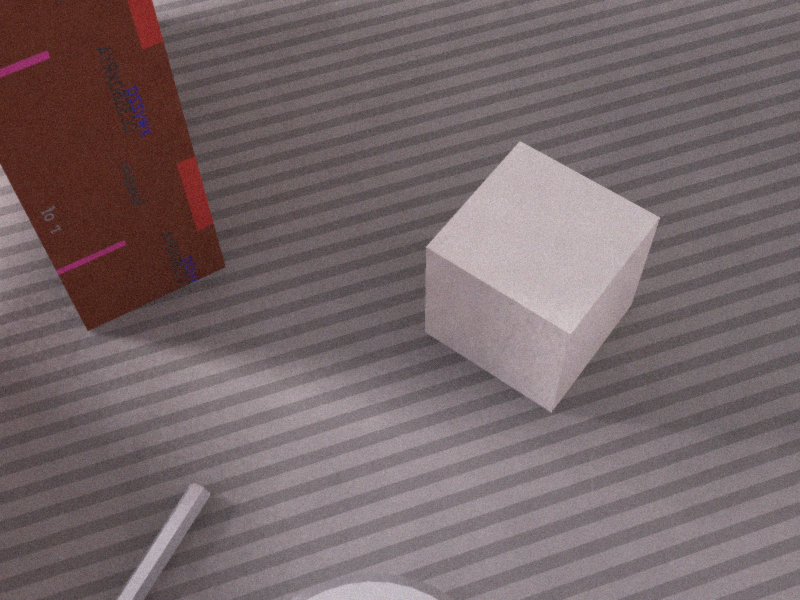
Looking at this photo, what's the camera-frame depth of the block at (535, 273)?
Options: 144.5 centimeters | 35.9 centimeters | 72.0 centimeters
35.9 centimeters
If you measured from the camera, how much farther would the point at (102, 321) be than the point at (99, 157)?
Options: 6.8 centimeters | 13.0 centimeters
6.8 centimeters
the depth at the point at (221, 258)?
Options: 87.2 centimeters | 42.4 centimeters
42.4 centimeters
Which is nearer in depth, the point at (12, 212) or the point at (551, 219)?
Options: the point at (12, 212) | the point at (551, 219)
the point at (551, 219)
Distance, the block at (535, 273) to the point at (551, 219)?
2.3 centimeters
